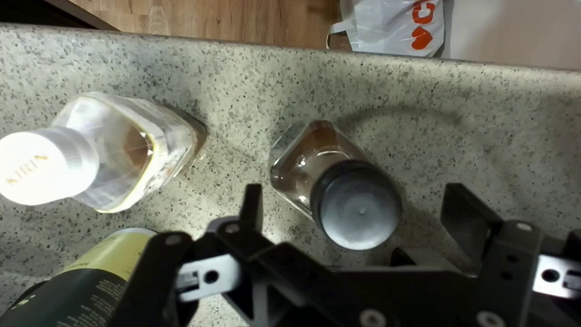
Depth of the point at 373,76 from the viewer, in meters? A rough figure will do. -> Approximately 0.35 m
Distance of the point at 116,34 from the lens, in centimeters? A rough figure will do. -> Approximately 33 cm
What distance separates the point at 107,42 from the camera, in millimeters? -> Approximately 327 mm
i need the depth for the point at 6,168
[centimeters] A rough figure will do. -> Approximately 13 cm
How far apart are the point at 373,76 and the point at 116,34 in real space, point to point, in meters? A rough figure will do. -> Approximately 0.26 m
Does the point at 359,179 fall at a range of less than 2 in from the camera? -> No
